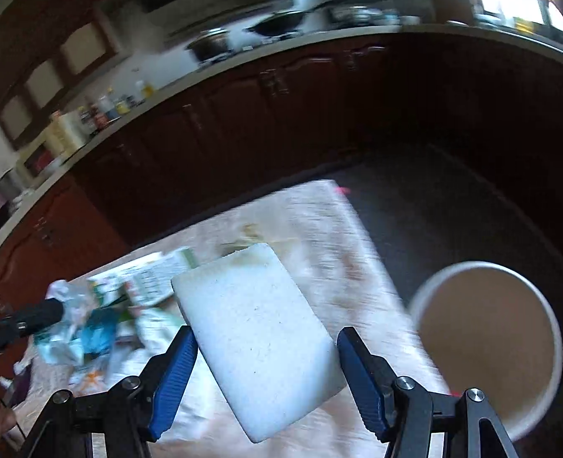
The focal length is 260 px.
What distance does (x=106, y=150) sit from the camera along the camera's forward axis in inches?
42.23

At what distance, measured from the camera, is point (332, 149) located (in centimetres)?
139.2

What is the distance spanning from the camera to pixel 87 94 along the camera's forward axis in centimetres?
122.9

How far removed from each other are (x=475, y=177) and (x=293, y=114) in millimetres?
999

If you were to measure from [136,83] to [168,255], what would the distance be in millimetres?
1617

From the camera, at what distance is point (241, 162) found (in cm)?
132.4

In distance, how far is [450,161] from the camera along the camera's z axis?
3.973 ft

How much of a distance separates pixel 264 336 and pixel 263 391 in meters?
0.024

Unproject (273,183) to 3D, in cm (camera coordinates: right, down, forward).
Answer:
(-4.1, -25.2, 143.8)

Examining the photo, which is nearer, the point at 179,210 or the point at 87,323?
the point at 87,323

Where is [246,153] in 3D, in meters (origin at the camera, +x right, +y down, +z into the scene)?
(-0.173, -0.396, 1.302)

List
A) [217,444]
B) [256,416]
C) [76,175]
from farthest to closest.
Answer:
1. [76,175]
2. [217,444]
3. [256,416]

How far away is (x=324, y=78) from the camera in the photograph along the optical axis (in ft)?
3.739

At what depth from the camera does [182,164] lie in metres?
1.248

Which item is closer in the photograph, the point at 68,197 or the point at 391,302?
the point at 391,302

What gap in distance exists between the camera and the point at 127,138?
108.0cm

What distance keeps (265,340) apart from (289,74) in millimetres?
1284

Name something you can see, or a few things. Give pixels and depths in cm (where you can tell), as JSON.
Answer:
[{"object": "white foam block", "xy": [259, 341], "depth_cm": 10.2}, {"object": "round white bin", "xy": [487, 345]}]
